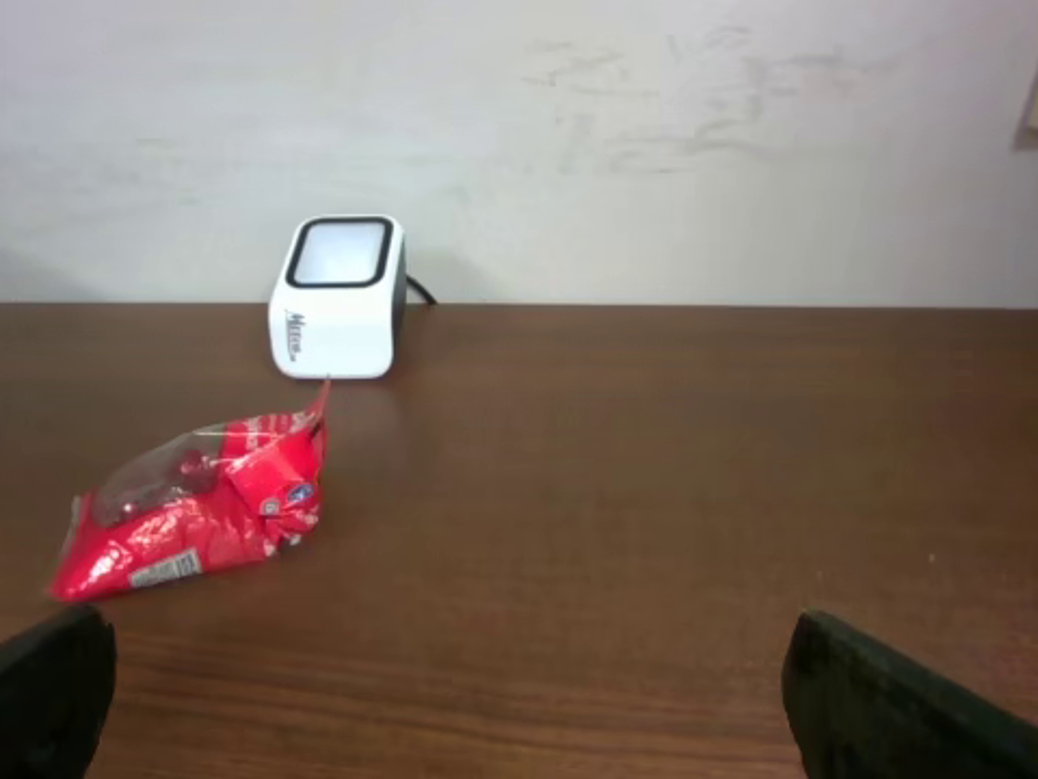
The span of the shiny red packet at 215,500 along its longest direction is 0.138 metres.
